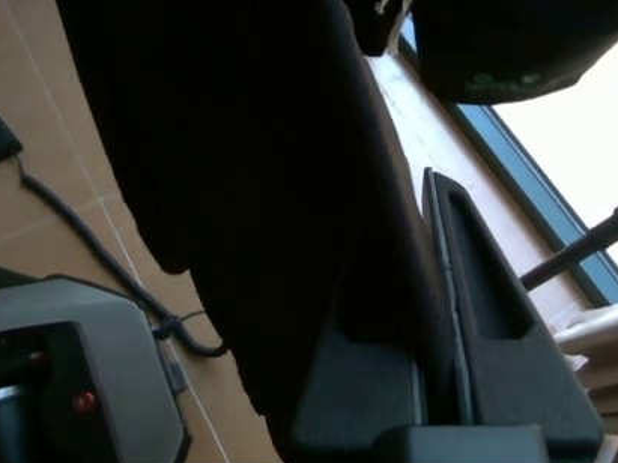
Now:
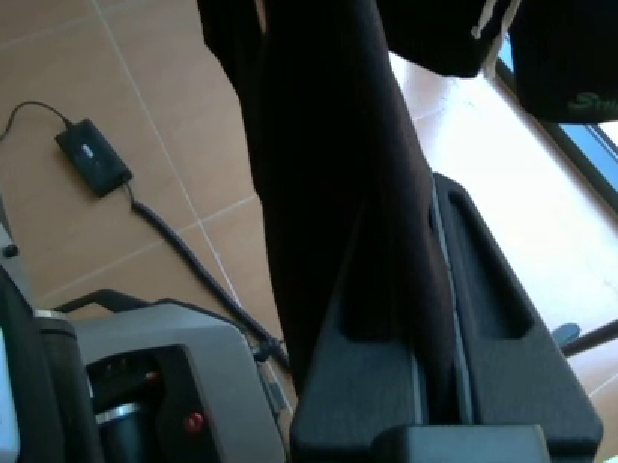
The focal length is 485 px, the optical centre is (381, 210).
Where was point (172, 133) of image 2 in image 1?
[70, 103]
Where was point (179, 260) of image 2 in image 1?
[75, 238]
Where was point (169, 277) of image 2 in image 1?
[61, 254]
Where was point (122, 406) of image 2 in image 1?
[0, 389]
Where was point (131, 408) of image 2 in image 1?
[11, 391]
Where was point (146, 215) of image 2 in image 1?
[38, 190]
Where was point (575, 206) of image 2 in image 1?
[479, 194]
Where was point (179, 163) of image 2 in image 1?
[78, 135]
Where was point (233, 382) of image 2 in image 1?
[129, 359]
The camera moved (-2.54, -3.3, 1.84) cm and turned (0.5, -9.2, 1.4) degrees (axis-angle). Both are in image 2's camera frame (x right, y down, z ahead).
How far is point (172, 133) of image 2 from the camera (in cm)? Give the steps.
In image 1: (70, 103)
Lens distortion: small
With the camera's turn undone = (70, 103) rotated by (-0.5, 9.2, -1.4) degrees = (169, 122)
Shift in y = 122 − 133 = -11 px
Pixels from centre = 122 − 210 = -88 px
Depth = (focal length × move down − pixels from centre × move ahead) ÷ shift = (485 × (-3.3) − (-88) × 1.84) ÷ (-11) = (-1600.5 − (-161.92)) ÷ (-11) = -1438.58 ÷ (-11) = 130.8 cm
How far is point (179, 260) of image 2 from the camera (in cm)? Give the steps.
In image 1: (75, 238)
Lens distortion: small
With the camera's turn undone = (75, 238) rotated by (-0.5, 9.2, -1.4) degrees = (175, 246)
Shift in y = 246 − 260 = -14 px
Pixels from centre = 246 − 210 = 36 px
Depth = (focal length × move down − pixels from centre × move ahead) ÷ shift = (485 × (-3.3) − 36 × 1.84) ÷ (-14) = (-1600.5 − 66.24) ÷ (-14) = -1666.74 ÷ (-14) = 119.1 cm
